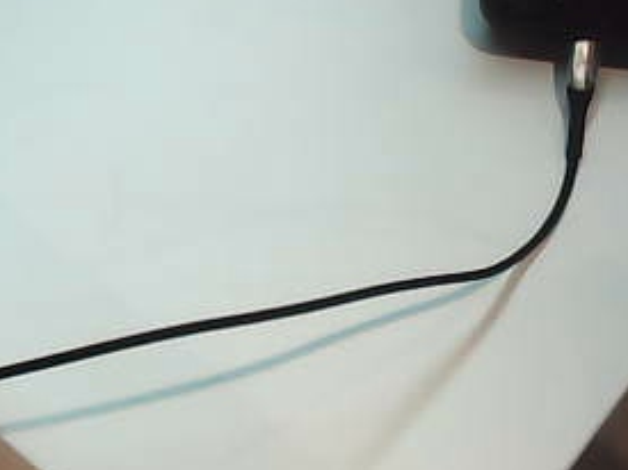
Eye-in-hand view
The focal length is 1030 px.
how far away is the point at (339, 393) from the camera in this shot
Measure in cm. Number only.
35.7

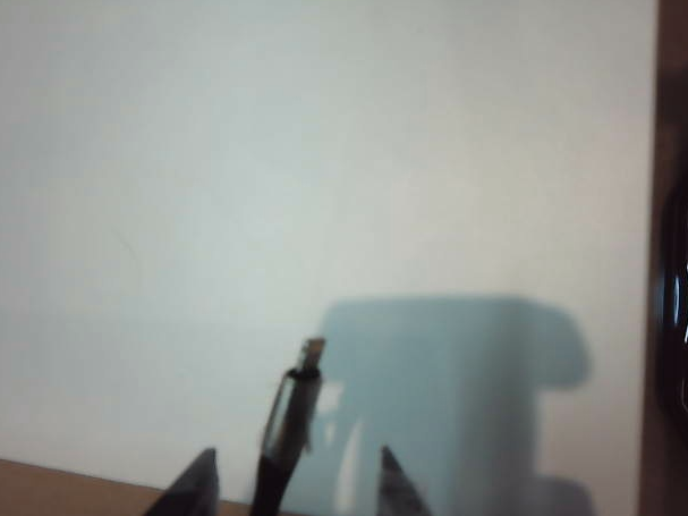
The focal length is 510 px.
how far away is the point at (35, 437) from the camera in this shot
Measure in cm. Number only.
21.5

